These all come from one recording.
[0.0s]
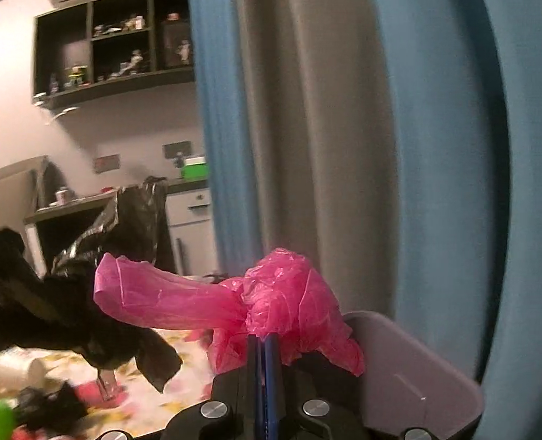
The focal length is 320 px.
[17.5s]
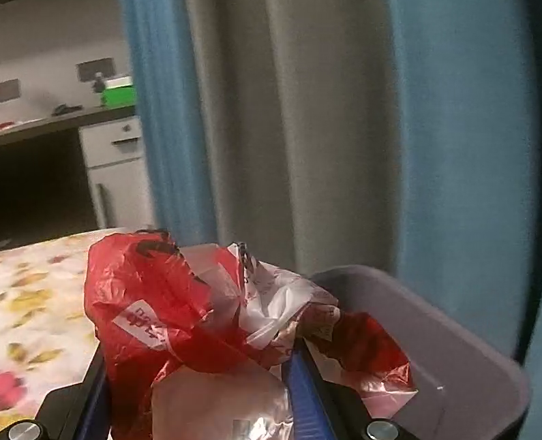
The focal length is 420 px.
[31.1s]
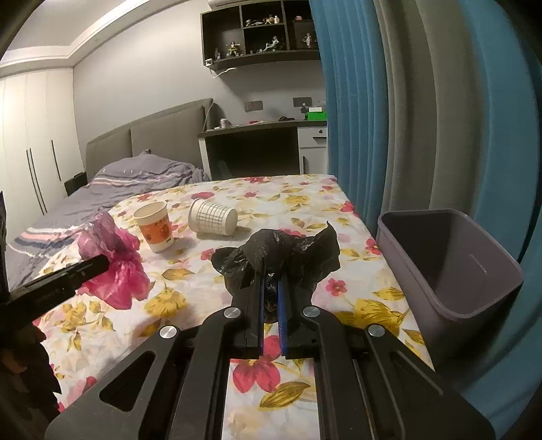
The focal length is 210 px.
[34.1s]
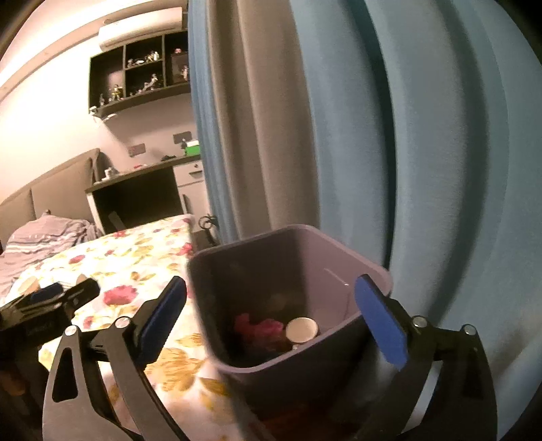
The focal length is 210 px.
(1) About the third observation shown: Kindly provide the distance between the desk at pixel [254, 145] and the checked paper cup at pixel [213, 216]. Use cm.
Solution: 143.4 centimeters.
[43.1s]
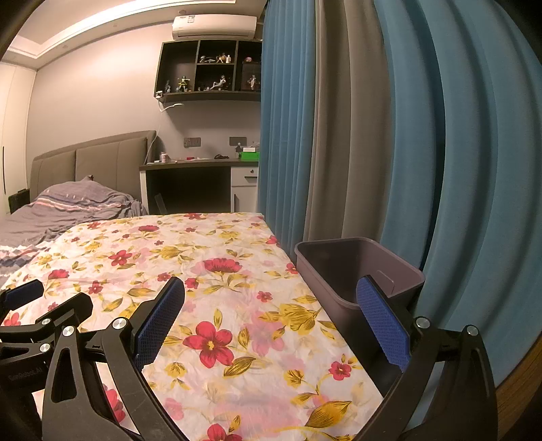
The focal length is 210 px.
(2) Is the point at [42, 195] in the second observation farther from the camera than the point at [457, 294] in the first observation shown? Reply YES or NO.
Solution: YES.
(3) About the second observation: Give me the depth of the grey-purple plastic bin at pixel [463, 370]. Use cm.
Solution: 31.1 centimeters.
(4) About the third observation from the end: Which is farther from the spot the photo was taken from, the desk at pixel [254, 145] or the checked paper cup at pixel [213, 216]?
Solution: The desk.
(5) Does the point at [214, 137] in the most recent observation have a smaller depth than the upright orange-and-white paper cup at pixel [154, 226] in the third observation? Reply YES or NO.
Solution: NO.
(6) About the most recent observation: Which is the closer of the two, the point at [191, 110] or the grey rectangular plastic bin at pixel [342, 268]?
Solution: The grey rectangular plastic bin at pixel [342, 268].
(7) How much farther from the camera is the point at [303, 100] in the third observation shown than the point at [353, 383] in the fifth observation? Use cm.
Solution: 151.9 centimeters.
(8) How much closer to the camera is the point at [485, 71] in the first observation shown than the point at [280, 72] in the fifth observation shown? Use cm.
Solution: 73.2 centimeters.
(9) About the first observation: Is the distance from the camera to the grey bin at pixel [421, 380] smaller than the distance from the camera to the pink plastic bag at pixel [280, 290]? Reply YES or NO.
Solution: NO.
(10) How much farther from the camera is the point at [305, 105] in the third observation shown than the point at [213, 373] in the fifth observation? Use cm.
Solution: 151.8 centimeters.
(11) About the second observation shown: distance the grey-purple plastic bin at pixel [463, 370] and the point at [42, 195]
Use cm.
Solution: 165.6 centimeters.
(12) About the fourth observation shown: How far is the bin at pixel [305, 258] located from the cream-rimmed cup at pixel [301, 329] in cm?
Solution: 17.1 centimeters.
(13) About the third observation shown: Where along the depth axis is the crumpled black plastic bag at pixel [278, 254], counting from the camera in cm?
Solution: 12.3 centimeters.
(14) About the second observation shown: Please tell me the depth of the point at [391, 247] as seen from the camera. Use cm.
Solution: 42.8 centimeters.
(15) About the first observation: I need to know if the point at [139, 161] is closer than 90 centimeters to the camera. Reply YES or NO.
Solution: NO.
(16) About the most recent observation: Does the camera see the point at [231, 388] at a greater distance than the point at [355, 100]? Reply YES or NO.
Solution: NO.
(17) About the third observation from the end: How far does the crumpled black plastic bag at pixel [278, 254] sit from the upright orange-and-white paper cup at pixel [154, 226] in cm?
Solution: 29.0 centimeters.
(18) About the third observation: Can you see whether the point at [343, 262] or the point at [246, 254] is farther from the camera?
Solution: The point at [343, 262].
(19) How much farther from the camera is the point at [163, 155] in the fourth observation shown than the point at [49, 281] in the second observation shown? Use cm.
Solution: 119.7 centimeters.
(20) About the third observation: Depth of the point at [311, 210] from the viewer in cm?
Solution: 45.0 centimeters.
